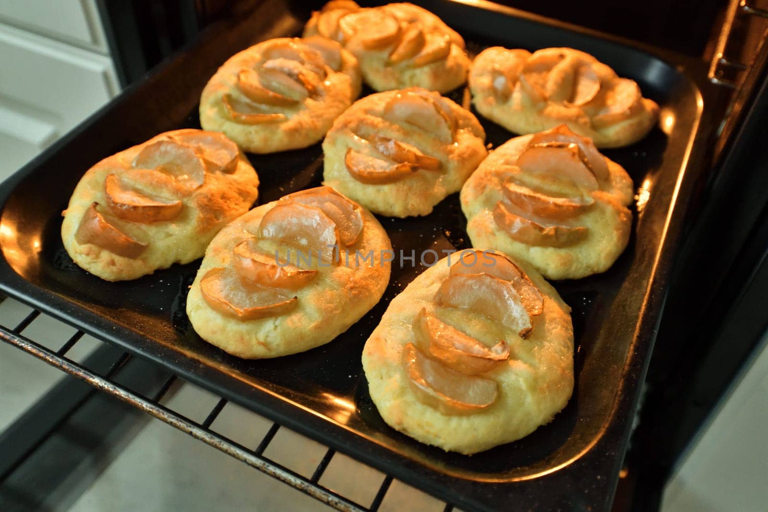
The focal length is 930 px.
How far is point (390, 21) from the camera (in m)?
0.654
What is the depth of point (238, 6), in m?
0.665
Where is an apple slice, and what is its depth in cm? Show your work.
Pixel: (501, 273)
Endpoints: (461, 253), (543, 300)
Apparent size = √((543 - 461)² + (300 - 253)²) = 95 px
True size ≈ 5.1 cm
Distance = focal length · true size / apparent size = 930 · 5.1 / 95 = 49.9 cm
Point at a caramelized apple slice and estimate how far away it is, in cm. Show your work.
Pixel: (486, 299)
Endpoints: (442, 282), (530, 316)
Apparent size = √((530 - 442)² + (316 - 282)²) = 94 px
True size ≈ 4.9 cm
Distance = focal length · true size / apparent size = 930 · 4.9 / 94 = 48.5 cm
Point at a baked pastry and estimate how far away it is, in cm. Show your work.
Pixel: (472, 354)
Endpoints: (373, 401), (568, 308)
Apparent size = √((568 - 373)² + (401 - 308)²) = 216 px
True size ≈ 11.0 cm
Distance = focal length · true size / apparent size = 930 · 11.0 / 216 = 47.4 cm
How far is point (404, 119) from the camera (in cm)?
58.8
